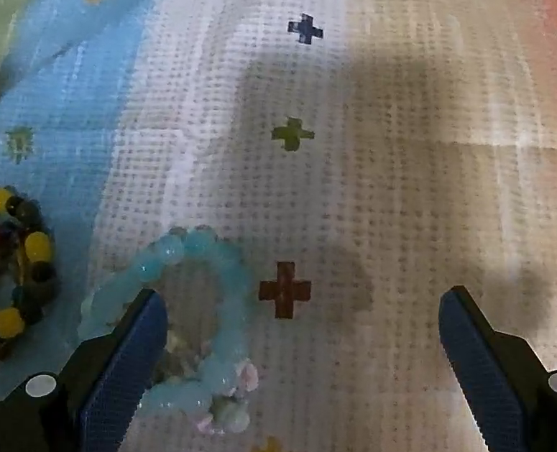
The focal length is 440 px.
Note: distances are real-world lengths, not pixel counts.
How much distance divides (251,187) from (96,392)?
0.10 m

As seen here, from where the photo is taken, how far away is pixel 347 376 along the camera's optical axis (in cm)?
14.0

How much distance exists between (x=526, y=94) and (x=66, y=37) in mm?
246

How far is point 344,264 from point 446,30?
0.392ft

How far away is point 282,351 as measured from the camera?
0.15 m

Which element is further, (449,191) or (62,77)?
(62,77)

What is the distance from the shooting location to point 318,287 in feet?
0.49

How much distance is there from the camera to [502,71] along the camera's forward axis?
16.8cm

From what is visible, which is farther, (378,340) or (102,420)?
(378,340)

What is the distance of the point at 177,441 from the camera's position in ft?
0.46

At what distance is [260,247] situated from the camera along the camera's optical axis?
15.9 cm

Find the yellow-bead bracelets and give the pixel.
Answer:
(3,200)

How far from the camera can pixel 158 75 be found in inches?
7.63

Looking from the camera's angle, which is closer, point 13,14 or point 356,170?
point 356,170

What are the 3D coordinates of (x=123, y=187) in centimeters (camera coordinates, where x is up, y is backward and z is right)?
(1.5, -17.8, -6.5)

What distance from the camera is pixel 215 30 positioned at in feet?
0.64

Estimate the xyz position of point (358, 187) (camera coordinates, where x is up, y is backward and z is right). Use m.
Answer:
(0.014, -0.160, 0.029)

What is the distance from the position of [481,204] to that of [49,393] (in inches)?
5.81

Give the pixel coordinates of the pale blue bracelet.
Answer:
(197, 246)
